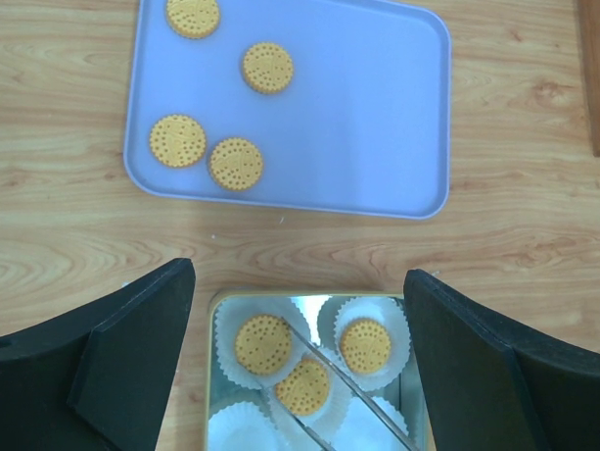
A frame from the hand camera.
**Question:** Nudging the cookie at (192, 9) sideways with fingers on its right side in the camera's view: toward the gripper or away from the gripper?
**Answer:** away from the gripper

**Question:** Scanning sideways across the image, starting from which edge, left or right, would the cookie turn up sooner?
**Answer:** left

